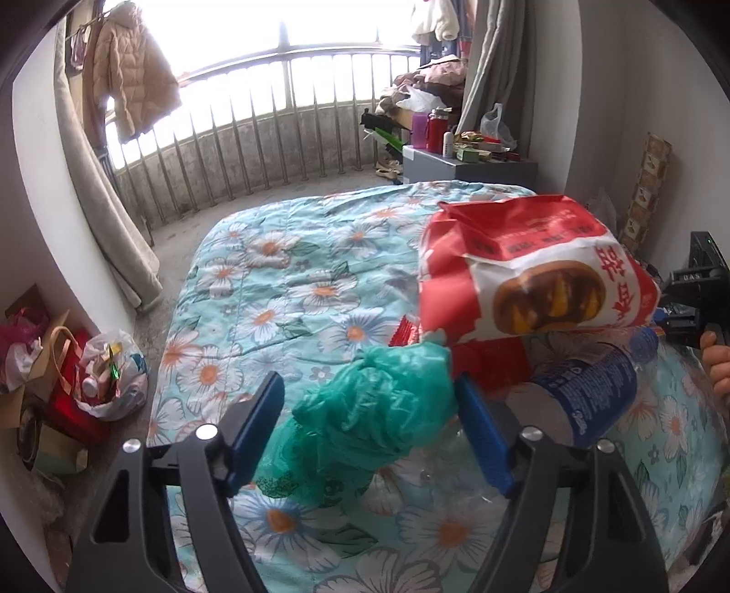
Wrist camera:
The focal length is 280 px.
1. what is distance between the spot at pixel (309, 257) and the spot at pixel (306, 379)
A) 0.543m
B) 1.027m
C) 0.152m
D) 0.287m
C
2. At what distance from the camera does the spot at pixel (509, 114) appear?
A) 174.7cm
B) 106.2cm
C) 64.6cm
B
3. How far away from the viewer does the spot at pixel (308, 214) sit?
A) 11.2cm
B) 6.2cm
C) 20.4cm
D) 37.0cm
D
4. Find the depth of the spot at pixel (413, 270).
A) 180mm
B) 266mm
B
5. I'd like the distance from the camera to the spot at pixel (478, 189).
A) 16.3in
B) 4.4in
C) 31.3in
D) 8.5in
A
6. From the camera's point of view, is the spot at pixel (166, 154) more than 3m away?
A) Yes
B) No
B
